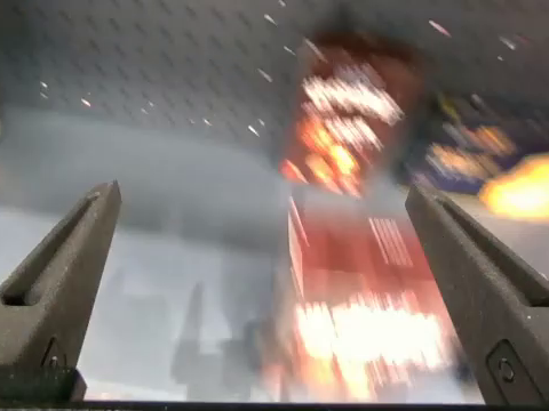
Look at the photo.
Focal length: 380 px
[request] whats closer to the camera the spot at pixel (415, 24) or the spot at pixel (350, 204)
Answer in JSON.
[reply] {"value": "spot at pixel (415, 24)"}
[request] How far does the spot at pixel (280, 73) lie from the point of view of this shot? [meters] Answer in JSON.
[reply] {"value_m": 0.395}
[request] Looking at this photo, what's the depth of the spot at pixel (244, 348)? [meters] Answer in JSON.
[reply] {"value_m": 0.303}
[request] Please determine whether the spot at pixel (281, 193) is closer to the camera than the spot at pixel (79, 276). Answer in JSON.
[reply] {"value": false}
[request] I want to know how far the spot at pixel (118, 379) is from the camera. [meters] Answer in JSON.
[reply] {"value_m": 0.269}
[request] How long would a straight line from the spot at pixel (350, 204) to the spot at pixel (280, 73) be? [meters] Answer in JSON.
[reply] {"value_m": 0.164}
